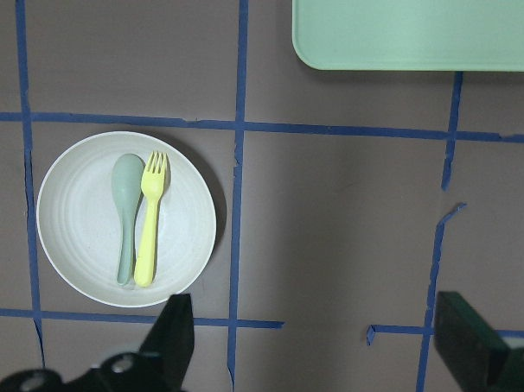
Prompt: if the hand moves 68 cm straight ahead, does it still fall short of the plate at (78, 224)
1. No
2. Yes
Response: 1

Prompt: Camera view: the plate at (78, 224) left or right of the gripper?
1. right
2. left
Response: 2

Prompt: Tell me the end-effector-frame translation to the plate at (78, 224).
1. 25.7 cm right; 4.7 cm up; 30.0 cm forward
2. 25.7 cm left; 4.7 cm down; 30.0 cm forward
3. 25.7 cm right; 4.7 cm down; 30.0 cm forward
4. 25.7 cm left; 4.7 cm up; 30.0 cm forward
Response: 2

